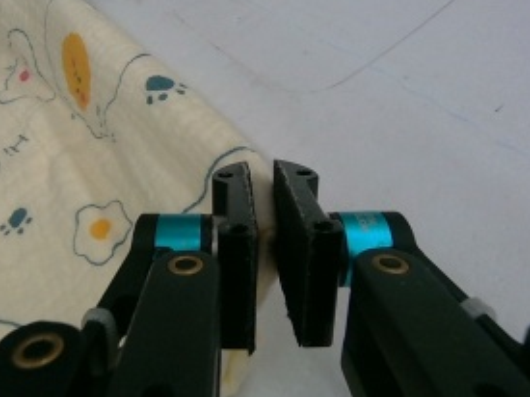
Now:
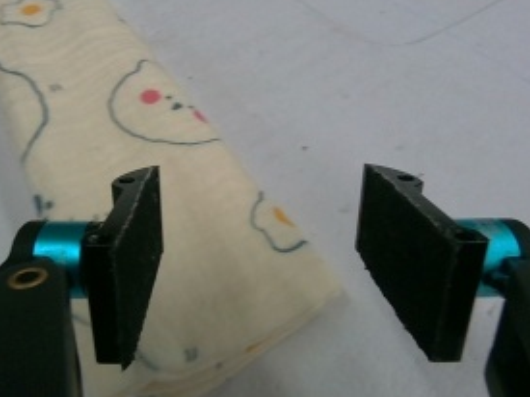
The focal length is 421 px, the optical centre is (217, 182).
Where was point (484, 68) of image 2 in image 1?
[409, 106]
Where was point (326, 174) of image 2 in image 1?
hidden
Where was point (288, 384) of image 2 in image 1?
out of view
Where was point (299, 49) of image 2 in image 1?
[219, 110]
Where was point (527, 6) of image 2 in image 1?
[460, 21]
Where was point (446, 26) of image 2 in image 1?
[371, 59]
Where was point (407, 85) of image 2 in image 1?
[325, 139]
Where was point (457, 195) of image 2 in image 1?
hidden
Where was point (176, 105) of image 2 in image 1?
moved
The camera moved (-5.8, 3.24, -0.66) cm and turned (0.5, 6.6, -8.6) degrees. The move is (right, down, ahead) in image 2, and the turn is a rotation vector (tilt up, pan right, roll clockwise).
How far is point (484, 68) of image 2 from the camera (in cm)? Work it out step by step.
Match in image 1: (409, 106)
Lens distortion: small
With the camera's turn undone = (409, 106) rotated by (-0.5, -6.6, 8.6) degrees = (361, 138)
Disparity in x = 361 - 484 = -123 px
Pixels from centre = 361 - 217 = 144 px
Depth = (focal length * move right - pixels from centre * move ahead) / disparity = (421 * (-5.8) - 144 * (-0.66)) / (-123) = (-2441.8 - (-95.04)) / (-123) = -2346.76 / (-123) = 19.1 cm
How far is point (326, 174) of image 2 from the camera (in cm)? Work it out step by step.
Match in image 1: hidden, so can't triangulate
Depth ~ 16.3 cm
